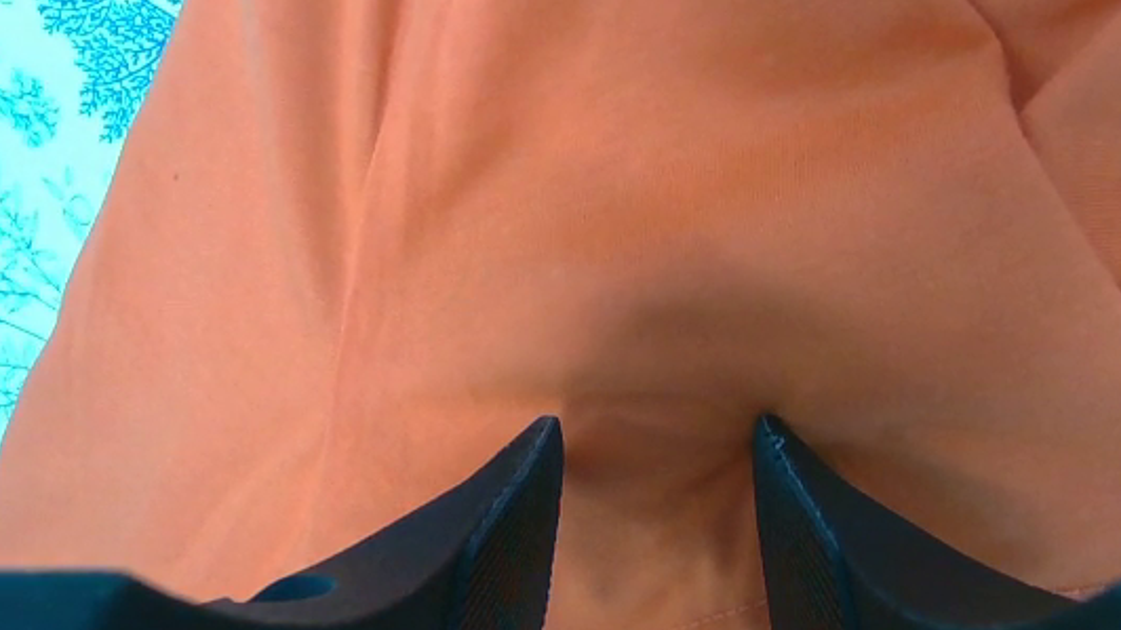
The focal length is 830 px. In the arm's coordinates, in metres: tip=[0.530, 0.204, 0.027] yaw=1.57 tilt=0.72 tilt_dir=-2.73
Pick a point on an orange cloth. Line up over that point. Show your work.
Orange cloth: pixel (909, 131)
Spot straight below the gripper: (656, 431)
Error right in the image ≈ 0.040 m
Error up in the image ≈ 0.053 m
Image right, in the arm's axes = (cos(yaw), sin(yaw)) = (cos(1.57), sin(1.57)) = (0.001, 1.000)
Image up, in the arm's axes = (-sin(yaw), cos(yaw)) = (-1.000, 0.001)
Move = error right * image right + error up * image up = 0.040 * (0.001, 1.000) + 0.053 * (-1.000, 0.001) = (-0.053, 0.040) m
Target = tip + move = (0.530, 0.204) + (-0.053, 0.040) = (0.477, 0.244) m
Length of the move = sqrt((-0.053)^2 + 0.040^2) = 0.066 m
Lined up before moving (within 0.02 m)? 0.066 >= 0.02, so no
